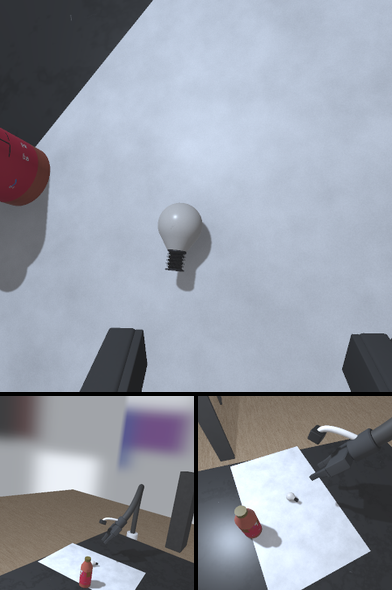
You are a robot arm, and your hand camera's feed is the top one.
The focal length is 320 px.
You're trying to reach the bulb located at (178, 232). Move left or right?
left
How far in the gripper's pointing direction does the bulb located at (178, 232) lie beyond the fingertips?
approx. 0.113 m
